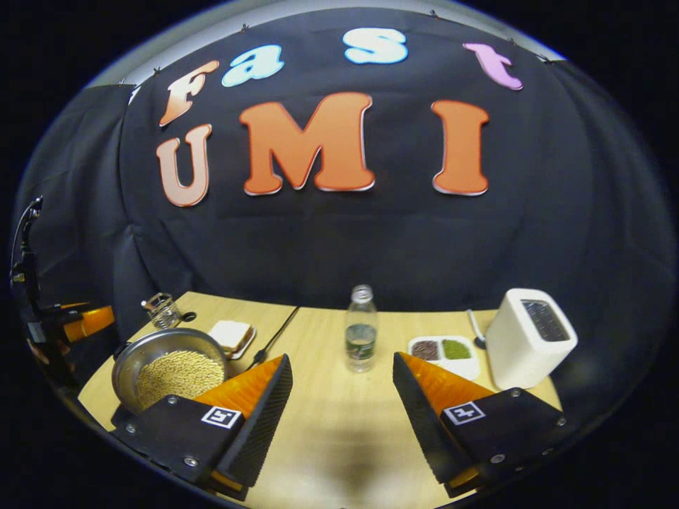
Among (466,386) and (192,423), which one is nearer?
(192,423)

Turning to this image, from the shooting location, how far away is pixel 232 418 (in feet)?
0.19

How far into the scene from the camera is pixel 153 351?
33.1cm

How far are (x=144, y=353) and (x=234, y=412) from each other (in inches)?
18.71

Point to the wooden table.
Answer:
(323, 438)

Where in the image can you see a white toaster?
(528, 339)

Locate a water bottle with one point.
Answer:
(361, 329)

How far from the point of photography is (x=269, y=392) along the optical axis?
8.8 centimetres

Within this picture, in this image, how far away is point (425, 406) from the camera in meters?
0.07

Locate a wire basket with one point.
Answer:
(164, 309)

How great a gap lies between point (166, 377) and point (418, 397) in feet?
1.53

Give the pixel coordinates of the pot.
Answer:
(132, 353)

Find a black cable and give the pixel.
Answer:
(274, 336)

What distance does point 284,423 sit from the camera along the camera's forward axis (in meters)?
0.28

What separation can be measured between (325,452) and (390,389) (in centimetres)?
18.0

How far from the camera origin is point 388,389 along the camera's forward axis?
1.140 feet

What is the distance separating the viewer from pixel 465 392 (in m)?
0.08

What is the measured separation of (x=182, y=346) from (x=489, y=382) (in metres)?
0.64

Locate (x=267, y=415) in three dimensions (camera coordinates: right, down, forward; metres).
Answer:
(-0.032, 0.081, 0.077)

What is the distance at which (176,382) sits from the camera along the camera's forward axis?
0.940 ft

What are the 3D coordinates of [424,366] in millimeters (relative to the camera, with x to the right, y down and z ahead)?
(48, 69, 110)
